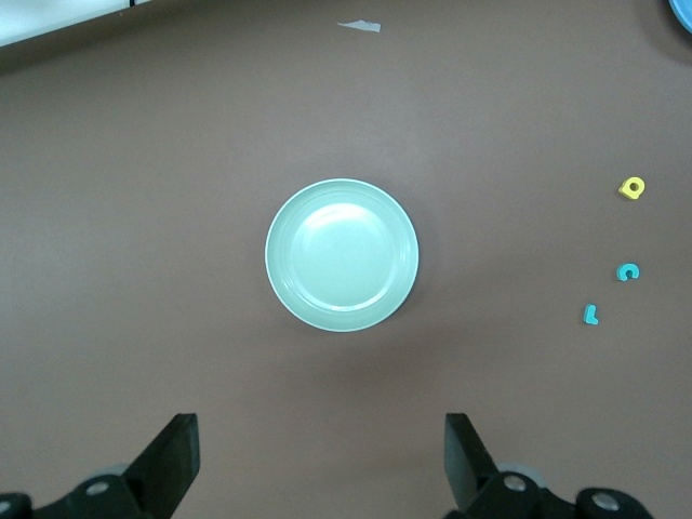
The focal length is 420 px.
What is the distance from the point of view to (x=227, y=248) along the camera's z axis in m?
0.57

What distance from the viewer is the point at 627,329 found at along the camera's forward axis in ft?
1.81

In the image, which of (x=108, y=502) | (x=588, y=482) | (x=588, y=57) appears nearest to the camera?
(x=108, y=502)

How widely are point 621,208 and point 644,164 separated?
6.0 cm

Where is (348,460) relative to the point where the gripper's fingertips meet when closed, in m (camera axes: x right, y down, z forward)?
(0.009, 0.217, 0.431)

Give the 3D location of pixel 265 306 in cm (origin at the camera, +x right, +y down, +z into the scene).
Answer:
(-11.6, 5.8, 57.8)

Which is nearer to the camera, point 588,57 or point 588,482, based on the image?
point 588,57

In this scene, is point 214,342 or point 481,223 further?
point 214,342

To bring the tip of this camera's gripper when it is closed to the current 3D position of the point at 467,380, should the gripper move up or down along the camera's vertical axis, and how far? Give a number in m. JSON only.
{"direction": "down", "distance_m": 0.096}

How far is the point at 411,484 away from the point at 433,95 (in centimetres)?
53.4

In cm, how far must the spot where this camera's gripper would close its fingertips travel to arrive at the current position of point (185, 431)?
5.2

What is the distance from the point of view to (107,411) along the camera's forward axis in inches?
23.99

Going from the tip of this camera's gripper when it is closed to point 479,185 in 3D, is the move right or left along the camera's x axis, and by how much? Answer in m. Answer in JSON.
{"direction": "right", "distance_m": 0.180}

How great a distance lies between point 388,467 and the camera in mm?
592

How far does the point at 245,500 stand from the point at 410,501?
0.24m

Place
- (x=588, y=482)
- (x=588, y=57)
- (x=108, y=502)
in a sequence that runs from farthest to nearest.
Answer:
(x=588, y=482), (x=588, y=57), (x=108, y=502)

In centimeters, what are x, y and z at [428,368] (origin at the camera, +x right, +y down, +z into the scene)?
(10.9, 14.2, 57.3)

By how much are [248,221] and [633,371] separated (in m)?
0.56

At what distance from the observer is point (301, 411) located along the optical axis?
591 mm

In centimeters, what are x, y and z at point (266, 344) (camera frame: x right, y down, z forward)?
(-11.5, 11.2, 58.4)

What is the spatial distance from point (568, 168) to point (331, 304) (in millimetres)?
354

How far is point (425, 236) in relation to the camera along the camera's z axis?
0.56 metres

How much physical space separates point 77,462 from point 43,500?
8.1cm

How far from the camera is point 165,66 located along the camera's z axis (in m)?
0.55

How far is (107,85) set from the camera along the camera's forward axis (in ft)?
1.83

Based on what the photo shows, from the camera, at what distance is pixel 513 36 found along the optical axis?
52.2 cm
